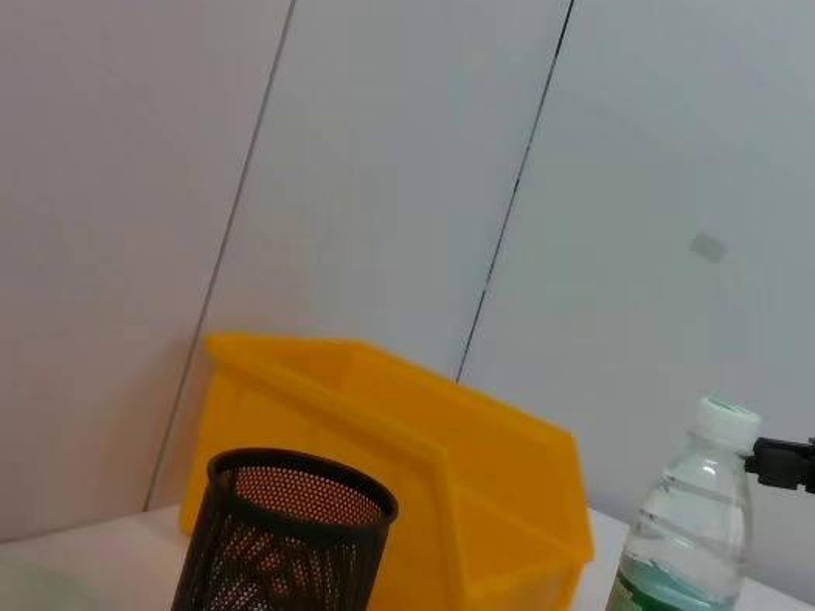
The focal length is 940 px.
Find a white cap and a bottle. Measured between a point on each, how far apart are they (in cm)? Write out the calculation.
White cap: at (725, 424), depth ≈ 50.4 cm
Bottle: at (688, 541), depth ≈ 48.6 cm
Difference across the image ≈ 6.1 cm
Depth difference = 50.4 − 48.6 = 1.8 cm
Total distance = √(difference across the image² + depth difference²) = √(6.1² + 1.8²) = 6.4 cm
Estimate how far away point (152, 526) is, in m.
0.572
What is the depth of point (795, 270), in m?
0.856
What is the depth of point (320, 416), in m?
0.513
